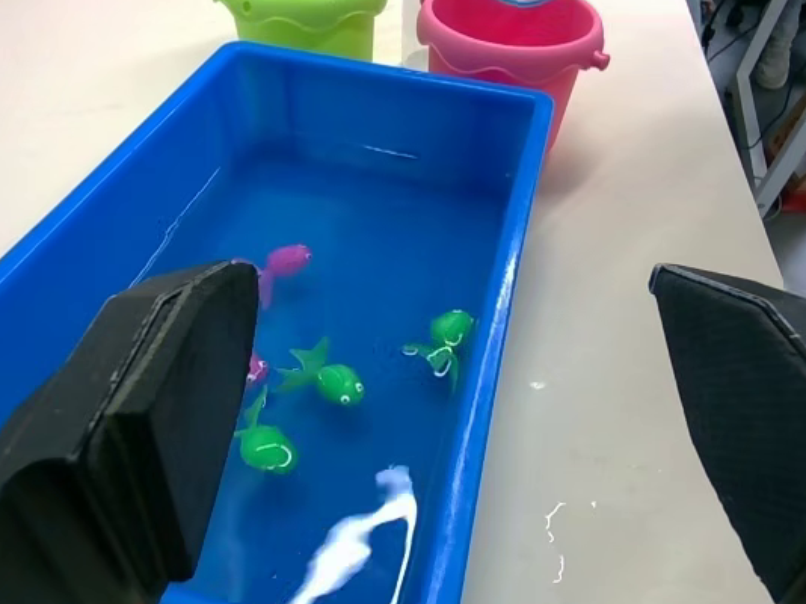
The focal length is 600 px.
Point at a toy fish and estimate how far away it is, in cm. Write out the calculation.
Position in the image: (453, 326)
Edge pixels: (430, 366), (469, 314)
Size in the image = sqrt((469 - 430)^2 + (366 - 314)^2) = 65 px
Actual size ≈ 3.2 cm
Depth = focal length * actual size / size in the image = 600 * 3.2 / 65 = 29.5 cm
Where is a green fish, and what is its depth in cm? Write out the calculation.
Position in the image: (264, 447)
Edge pixels: (240, 446), (277, 429)
Size in the image = sqrt((277 - 240)^2 + (446 - 429)^2) = 41 px
Actual size ≈ 1.5 cm
Depth = focal length * actual size / size in the image = 600 * 1.5 / 41 = 22.0 cm
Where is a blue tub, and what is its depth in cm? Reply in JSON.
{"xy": [399, 172], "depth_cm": 37.1}
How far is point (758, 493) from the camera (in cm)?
7.2
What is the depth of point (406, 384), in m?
0.27
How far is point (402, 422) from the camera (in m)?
0.25
